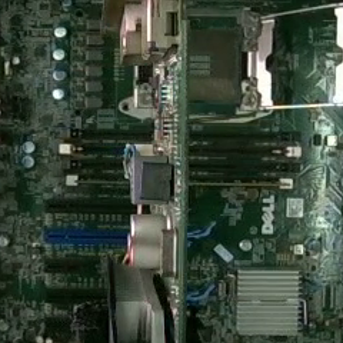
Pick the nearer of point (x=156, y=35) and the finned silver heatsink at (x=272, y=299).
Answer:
Point (x=156, y=35).
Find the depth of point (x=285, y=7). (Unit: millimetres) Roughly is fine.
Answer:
About 386 millimeters.
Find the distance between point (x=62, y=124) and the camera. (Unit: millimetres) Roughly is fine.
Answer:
About 376 millimeters.
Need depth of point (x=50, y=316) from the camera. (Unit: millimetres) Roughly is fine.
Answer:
About 380 millimeters.
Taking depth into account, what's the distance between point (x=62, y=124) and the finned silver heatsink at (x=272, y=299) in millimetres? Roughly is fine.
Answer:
About 183 millimeters.
